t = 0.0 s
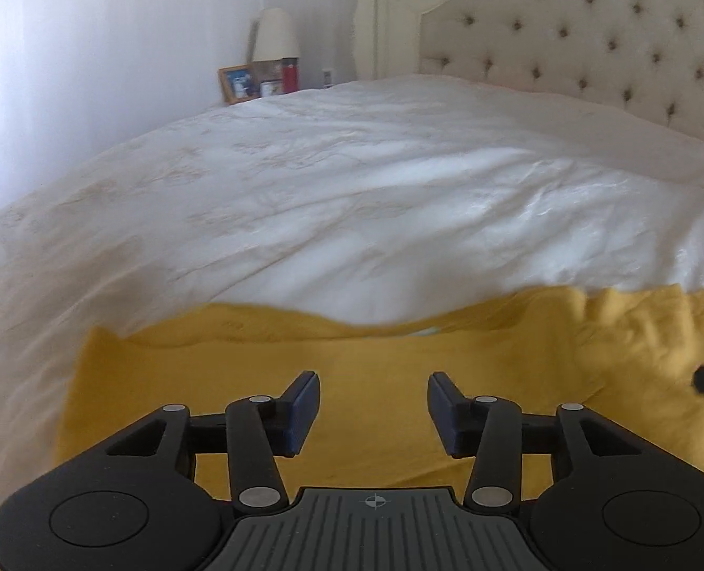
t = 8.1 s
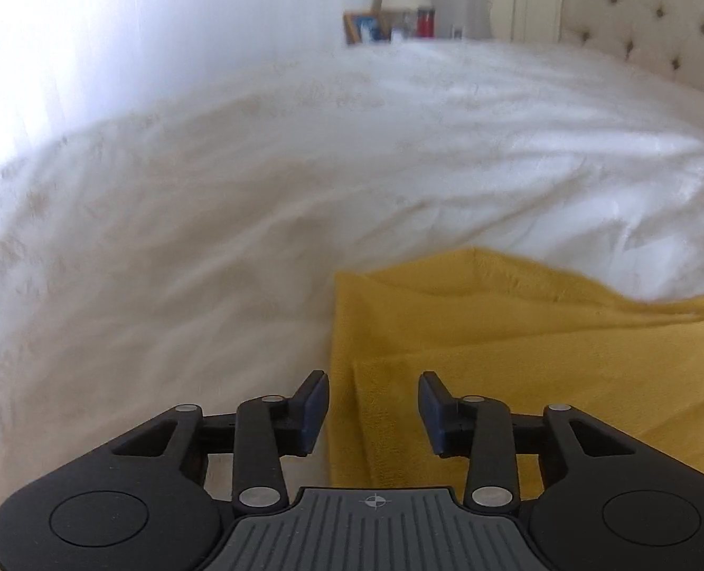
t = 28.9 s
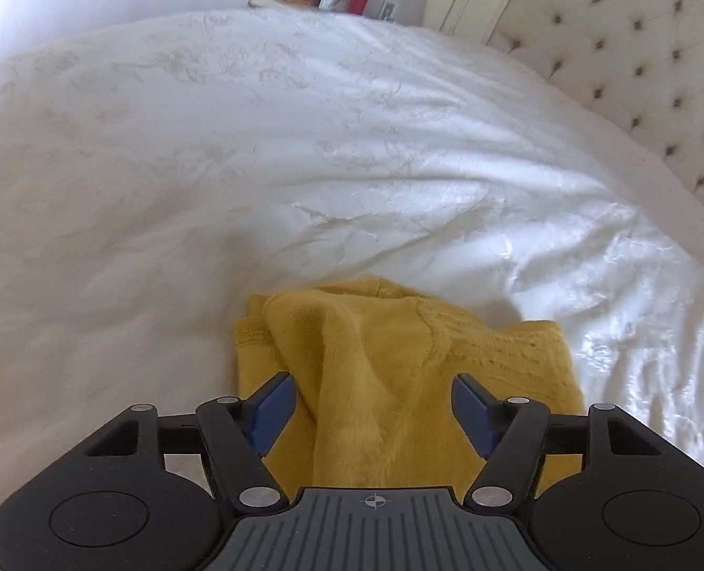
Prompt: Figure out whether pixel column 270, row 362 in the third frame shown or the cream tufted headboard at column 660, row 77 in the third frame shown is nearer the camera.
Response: pixel column 270, row 362 in the third frame shown

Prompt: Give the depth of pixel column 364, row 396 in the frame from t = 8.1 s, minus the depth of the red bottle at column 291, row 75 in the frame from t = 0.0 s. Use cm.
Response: -111

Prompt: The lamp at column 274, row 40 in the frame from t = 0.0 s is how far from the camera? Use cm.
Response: 138

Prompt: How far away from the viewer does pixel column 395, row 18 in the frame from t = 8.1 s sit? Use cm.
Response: 131

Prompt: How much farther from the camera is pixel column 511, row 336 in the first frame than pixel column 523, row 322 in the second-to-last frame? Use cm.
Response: 8

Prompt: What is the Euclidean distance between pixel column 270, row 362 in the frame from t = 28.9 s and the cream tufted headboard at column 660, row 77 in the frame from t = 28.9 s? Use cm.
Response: 142

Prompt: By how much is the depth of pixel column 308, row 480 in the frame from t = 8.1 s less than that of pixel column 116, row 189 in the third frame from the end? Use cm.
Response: 35

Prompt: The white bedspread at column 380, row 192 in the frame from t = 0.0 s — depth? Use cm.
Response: 46

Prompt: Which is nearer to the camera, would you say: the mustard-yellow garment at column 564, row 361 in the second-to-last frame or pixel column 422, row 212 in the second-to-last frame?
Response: mustard-yellow garment at column 564, row 361 in the second-to-last frame

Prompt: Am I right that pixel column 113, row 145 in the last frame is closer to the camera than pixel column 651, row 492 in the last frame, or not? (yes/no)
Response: No

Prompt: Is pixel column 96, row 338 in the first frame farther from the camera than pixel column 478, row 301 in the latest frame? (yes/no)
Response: No

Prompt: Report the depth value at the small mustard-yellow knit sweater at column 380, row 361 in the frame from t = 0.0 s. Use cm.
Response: 26

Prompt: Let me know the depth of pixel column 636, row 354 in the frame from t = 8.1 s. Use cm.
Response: 18

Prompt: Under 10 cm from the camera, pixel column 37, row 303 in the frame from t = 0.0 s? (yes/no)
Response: No

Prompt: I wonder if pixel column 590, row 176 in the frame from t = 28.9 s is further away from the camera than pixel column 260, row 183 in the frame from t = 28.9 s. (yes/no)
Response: Yes

